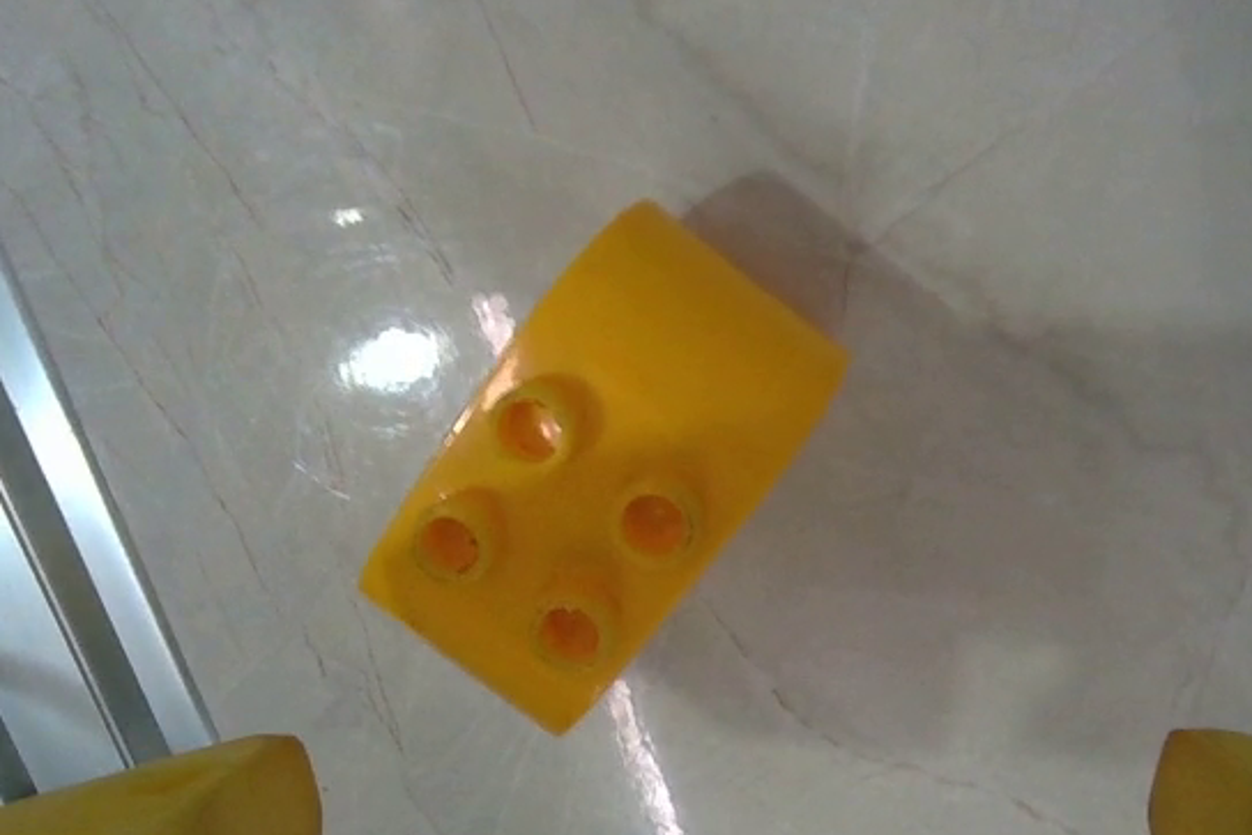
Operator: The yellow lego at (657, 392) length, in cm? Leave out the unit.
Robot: 5.6
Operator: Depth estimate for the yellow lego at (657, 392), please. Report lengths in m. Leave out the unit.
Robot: 0.094
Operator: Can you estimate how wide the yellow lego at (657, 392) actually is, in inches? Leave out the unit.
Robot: 1.2
